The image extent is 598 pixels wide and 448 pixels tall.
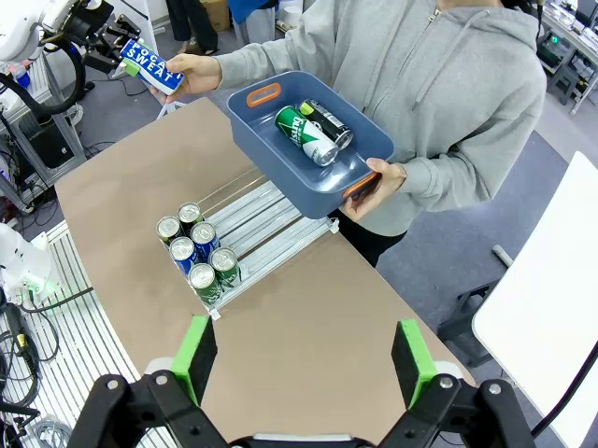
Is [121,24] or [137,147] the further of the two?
[137,147]

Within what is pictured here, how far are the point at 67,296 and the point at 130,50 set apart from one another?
750 millimetres

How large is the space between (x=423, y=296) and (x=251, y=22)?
6.724 feet

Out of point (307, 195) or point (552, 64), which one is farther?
point (552, 64)

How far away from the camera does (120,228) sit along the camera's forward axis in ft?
2.68

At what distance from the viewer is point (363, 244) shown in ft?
3.47

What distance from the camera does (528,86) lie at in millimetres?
436

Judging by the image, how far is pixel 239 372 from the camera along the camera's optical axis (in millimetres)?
676

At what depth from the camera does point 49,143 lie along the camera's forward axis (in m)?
1.68

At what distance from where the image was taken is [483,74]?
0.46 m

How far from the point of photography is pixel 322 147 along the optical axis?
578 mm

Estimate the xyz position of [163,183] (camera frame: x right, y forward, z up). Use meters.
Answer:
(-0.377, 0.891, 0.133)

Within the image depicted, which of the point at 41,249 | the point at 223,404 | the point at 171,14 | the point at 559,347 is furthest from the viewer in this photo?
the point at 171,14

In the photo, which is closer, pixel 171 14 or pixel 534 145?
pixel 171 14

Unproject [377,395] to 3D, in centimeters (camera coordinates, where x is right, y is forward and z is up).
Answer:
(17.6, 66.7, -36.3)

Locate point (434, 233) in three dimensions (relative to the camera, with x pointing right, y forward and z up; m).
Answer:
(0.839, 1.936, -0.020)

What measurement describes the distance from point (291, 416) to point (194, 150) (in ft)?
2.50

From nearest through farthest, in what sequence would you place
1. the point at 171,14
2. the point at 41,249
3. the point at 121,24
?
the point at 121,24
the point at 41,249
the point at 171,14

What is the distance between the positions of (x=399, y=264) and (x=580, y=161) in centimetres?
112.9

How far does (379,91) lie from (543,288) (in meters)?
0.76

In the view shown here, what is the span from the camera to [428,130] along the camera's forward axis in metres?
0.57

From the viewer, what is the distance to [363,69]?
2.009 ft

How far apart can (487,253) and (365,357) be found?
1.60 m
